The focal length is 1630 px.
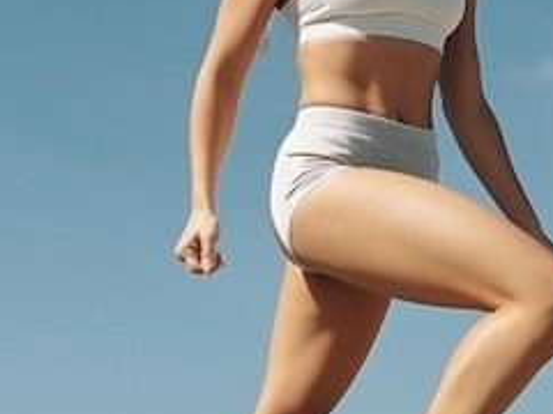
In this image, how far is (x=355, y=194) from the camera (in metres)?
4.00

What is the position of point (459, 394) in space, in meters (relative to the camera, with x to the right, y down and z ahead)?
(0.42, 0.43, 3.69)

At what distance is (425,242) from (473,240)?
0.14 meters

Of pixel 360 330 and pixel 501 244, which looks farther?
pixel 360 330

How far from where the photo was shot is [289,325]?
4.37 metres

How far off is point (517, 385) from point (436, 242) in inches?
15.0

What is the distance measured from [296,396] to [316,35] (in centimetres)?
97

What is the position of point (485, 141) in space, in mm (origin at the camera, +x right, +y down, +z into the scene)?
(598, -188, 4647)

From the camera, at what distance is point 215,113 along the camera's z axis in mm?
4443

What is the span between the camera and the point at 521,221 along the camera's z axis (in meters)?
4.39

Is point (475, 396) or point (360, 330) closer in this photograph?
point (475, 396)

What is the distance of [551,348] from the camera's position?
3679 mm

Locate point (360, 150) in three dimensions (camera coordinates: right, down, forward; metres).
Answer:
(0.22, -0.15, 4.22)

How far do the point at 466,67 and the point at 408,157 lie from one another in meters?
0.52

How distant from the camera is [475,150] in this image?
4653 mm

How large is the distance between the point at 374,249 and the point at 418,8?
0.79 m

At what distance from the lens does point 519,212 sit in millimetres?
4423

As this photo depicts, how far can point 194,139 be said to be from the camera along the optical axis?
4.42 meters

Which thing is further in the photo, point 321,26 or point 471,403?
point 321,26

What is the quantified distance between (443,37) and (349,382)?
0.99m

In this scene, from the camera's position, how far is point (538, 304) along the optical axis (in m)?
3.63
